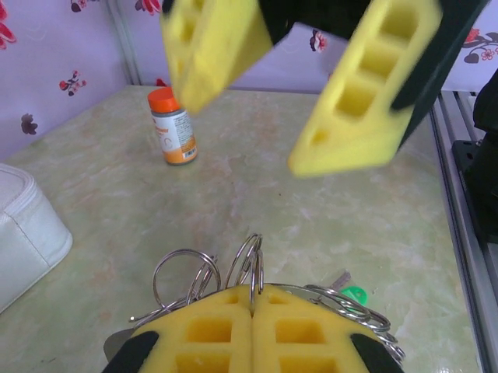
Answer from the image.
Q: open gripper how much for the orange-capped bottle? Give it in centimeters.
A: 5.1 centimetres
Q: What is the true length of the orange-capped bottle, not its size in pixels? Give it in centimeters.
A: 11.4 centimetres
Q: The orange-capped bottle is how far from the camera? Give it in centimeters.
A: 43.3 centimetres
